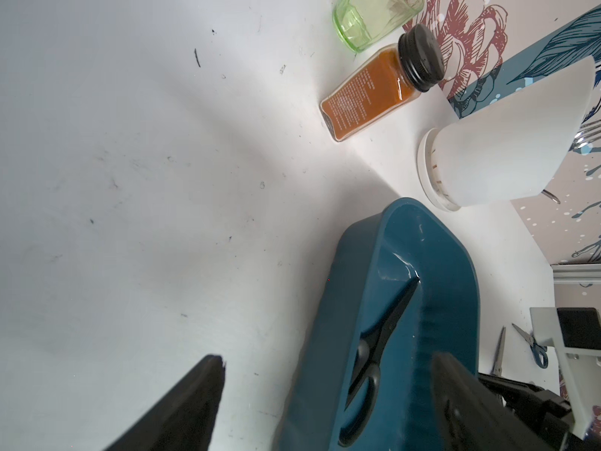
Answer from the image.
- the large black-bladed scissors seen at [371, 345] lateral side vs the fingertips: Right
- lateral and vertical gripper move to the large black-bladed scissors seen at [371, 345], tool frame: Right 0.040m and down 0.116m
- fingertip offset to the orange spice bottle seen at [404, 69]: Right 0.056m, up 0.097m and forward 0.154m
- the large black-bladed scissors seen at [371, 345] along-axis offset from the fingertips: 0.099m
